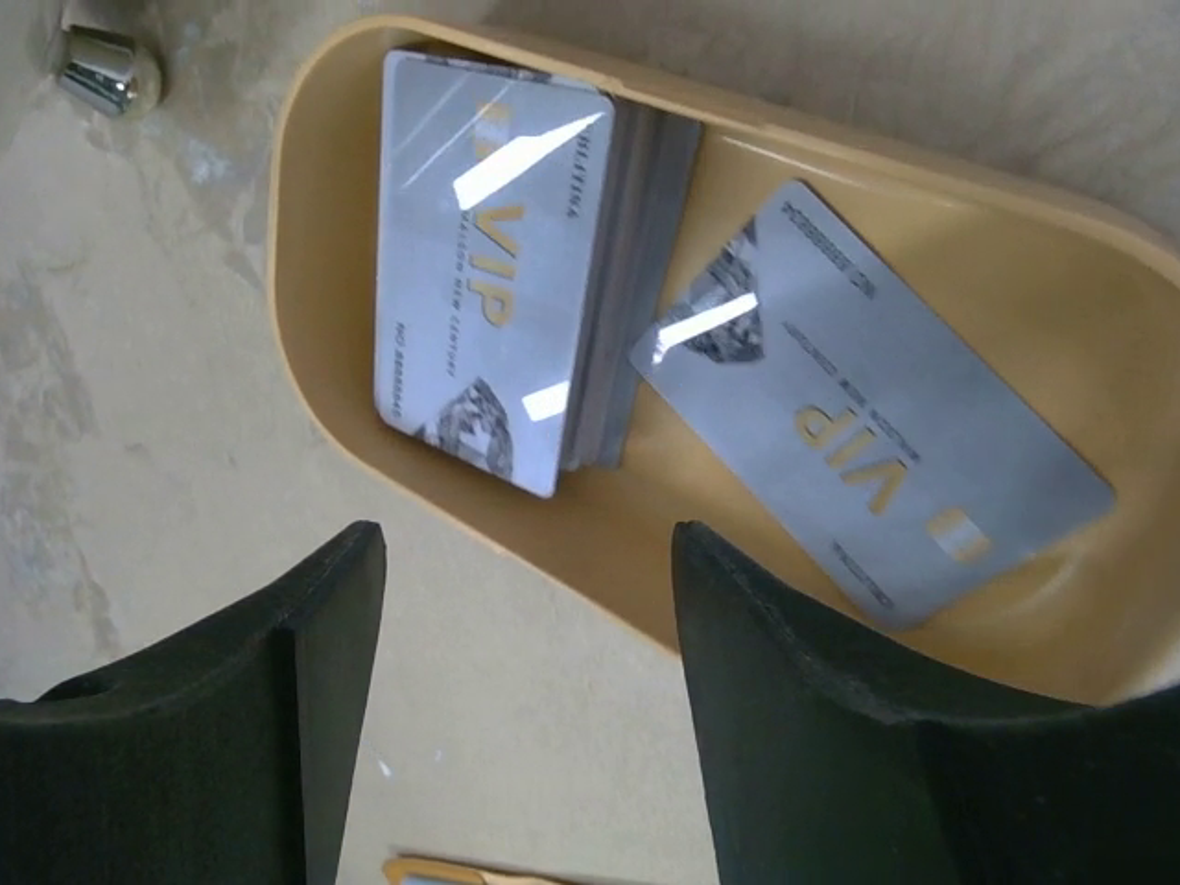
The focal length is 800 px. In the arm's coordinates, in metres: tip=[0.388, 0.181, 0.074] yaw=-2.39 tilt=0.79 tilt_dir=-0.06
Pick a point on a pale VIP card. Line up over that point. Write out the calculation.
Pale VIP card: pixel (902, 461)
Going straight down, the gripper lands at: (670, 445)
Error right in the picture: about 0.053 m
Error up in the picture: about 0.007 m
Picture right, in the arm's axes = (cos(yaw), sin(yaw)) = (cos(-2.39), sin(-2.39)) = (-0.731, -0.683)
Picture up, in the arm's axes = (-sin(yaw), cos(yaw)) = (0.683, -0.731)
Move = error right * picture right + error up * picture up = 0.053 * (-0.731, -0.683) + 0.007 * (0.683, -0.731) = (-0.034, -0.041) m
Goal = tip + move = (0.388, 0.181) + (-0.034, -0.041) = (0.354, 0.140) m
Length of the move = sqrt((-0.034)^2 + (-0.041)^2) = 0.053 m
Lined up to begin with (within 0.02 m)? 0.053 >= 0.02, so no
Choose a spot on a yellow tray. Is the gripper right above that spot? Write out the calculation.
Yellow tray: pixel (1059, 286)
Going straight down, the gripper lands at: (670, 445)
Error right in the picture: about 0.074 m
Error up in the picture: about 0.044 m
Picture right, in the arm's axes = (cos(yaw), sin(yaw)) = (cos(-2.39), sin(-2.39)) = (-0.731, -0.683)
Picture up, in the arm's axes = (-sin(yaw), cos(yaw)) = (0.683, -0.731)
Move = error right * picture right + error up * picture up = 0.074 * (-0.731, -0.683) + 0.044 * (0.683, -0.731) = (-0.024, -0.083) m
Goal = tip + move = (0.388, 0.181) + (-0.024, -0.083) = (0.364, 0.098) m
Length of the move = sqrt((-0.024)^2 + (-0.083)^2) = 0.086 m
Lined up (within 0.02 m)? 0.086 >= 0.02, so no
